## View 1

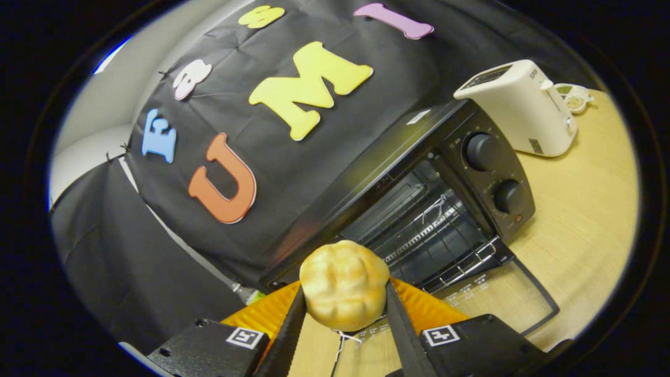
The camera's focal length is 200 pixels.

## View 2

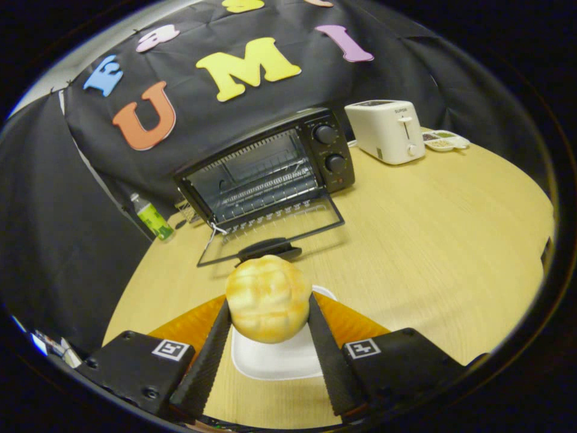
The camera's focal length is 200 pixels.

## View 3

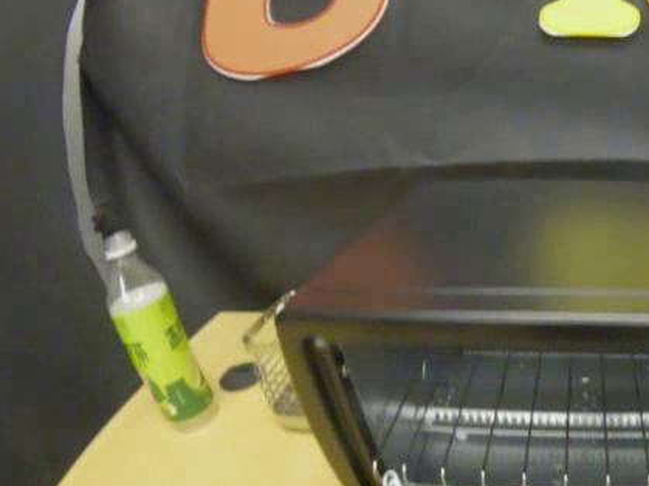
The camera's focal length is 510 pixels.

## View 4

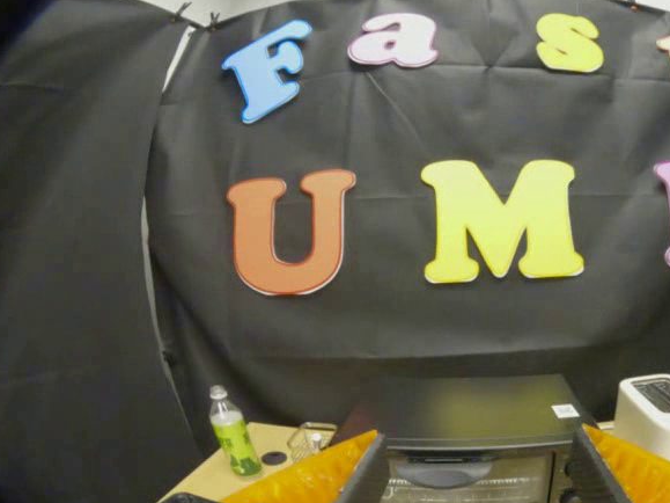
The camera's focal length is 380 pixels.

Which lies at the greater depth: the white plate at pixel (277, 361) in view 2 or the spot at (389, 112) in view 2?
the spot at (389, 112) in view 2
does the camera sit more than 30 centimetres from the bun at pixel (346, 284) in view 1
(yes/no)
no
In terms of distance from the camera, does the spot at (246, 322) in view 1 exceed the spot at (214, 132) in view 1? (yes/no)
no
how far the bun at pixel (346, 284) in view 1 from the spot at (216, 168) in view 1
approximately 75.2 centimetres
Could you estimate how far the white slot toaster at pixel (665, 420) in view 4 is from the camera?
approximately 29.8 centimetres
